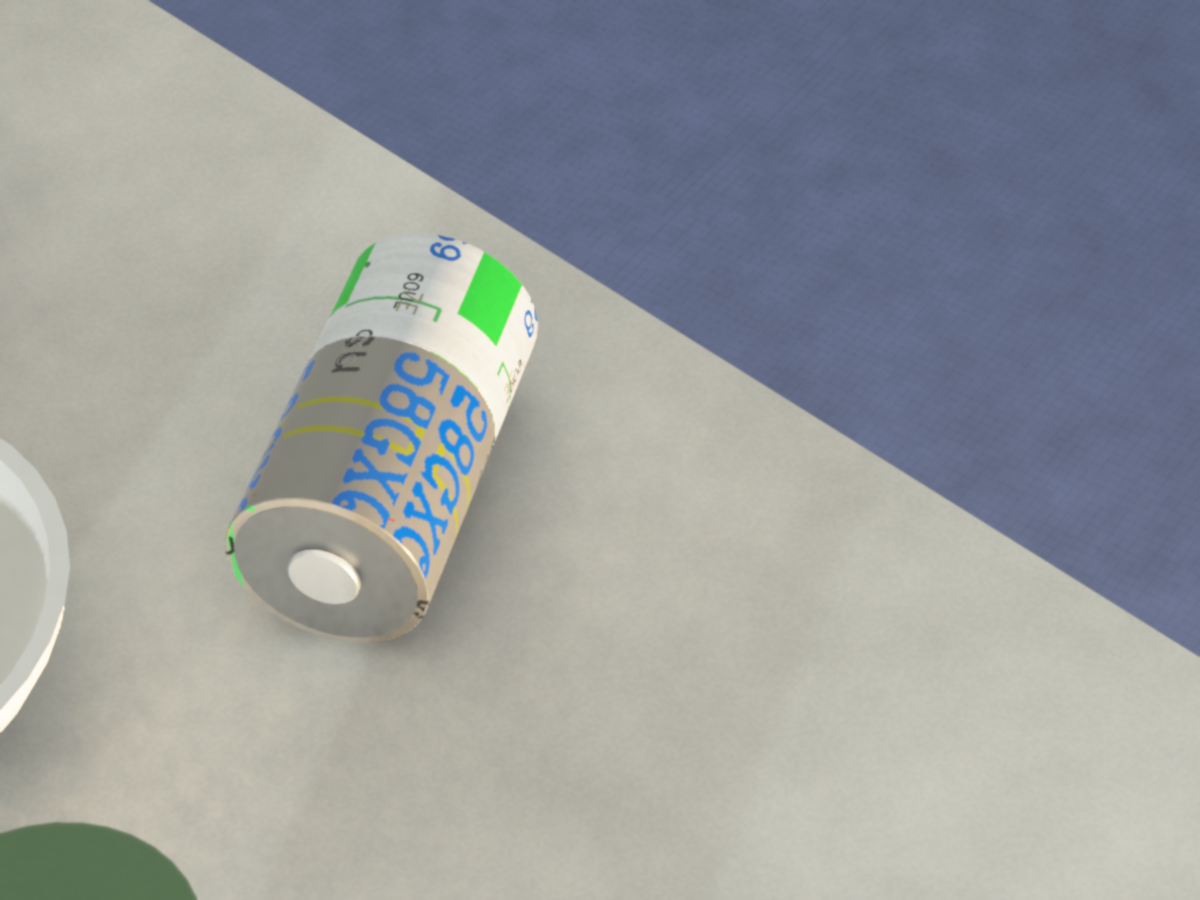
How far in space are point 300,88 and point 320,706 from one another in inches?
86.82

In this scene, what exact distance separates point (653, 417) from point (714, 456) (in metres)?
0.01

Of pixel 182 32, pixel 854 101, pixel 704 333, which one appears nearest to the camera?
pixel 182 32

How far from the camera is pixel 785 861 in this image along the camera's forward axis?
1.334 feet

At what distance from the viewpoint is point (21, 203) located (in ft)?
1.68

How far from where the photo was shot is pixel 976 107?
8.323 ft

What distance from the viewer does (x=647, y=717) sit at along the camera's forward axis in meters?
0.43

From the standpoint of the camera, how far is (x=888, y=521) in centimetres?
45.1

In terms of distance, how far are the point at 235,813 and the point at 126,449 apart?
8.0 centimetres

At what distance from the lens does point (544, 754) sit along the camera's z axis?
42.2 centimetres

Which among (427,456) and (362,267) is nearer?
(427,456)

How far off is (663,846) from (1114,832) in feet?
0.22

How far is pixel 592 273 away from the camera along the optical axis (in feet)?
7.88

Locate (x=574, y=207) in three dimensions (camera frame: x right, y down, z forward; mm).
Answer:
(-23, -215, 2462)

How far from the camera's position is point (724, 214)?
2449mm

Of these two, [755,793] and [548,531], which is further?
[548,531]

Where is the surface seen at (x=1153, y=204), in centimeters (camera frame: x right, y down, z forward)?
(48.7, -21.6, 243.9)

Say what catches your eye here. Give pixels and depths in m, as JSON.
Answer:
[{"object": "battery", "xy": [384, 440], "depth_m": 0.424}]
